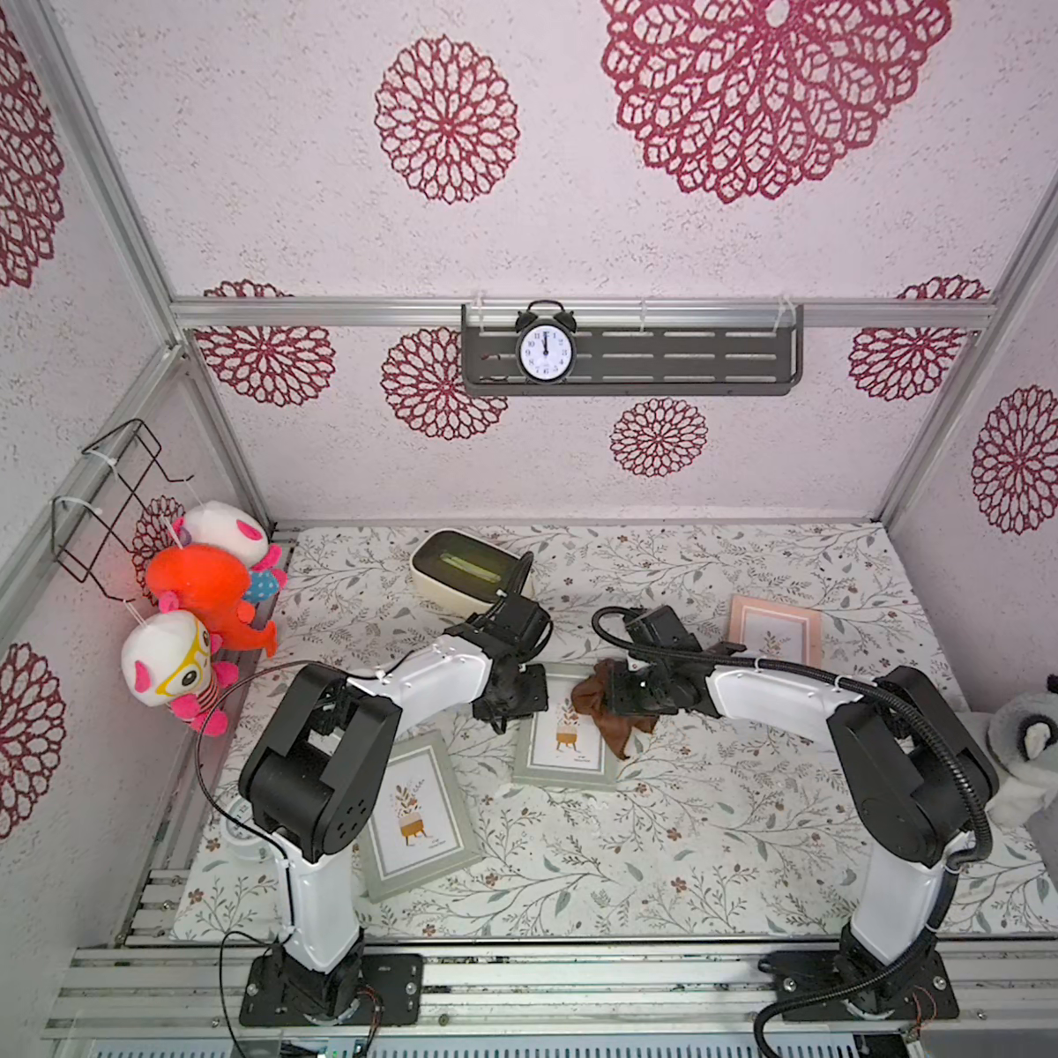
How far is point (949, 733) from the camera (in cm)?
52.0
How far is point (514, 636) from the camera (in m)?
0.780
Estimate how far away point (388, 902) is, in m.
0.821
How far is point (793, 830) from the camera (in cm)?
88.1
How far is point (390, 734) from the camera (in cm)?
51.6
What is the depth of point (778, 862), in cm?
85.2
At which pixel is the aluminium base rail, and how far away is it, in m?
(467, 984), 0.767 m
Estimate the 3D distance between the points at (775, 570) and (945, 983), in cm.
64.3
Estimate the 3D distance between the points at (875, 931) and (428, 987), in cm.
49.3
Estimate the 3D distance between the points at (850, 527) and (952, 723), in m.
0.793
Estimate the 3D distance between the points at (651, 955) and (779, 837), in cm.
23.1
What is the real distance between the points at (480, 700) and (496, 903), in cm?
30.5
